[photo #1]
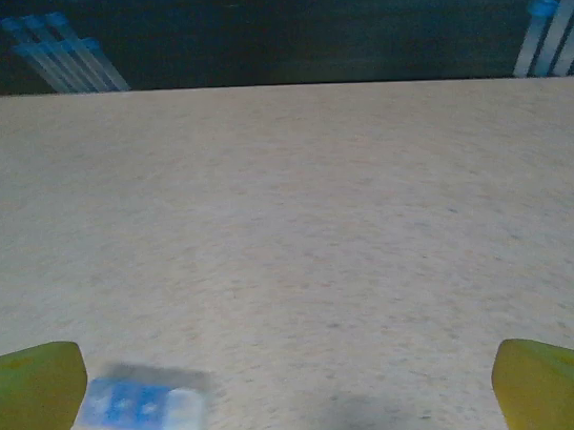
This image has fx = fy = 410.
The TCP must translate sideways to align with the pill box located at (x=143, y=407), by 12.6 centimetres left.
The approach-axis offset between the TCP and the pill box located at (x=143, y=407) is 18.2 centimetres.
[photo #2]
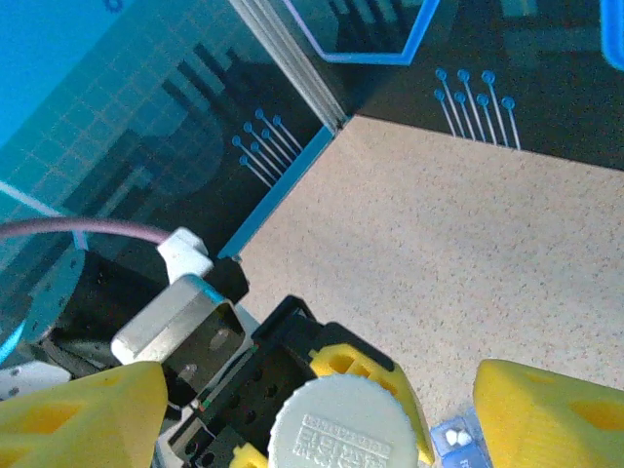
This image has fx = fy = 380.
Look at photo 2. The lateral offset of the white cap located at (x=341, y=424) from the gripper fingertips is 0.6 centimetres right.
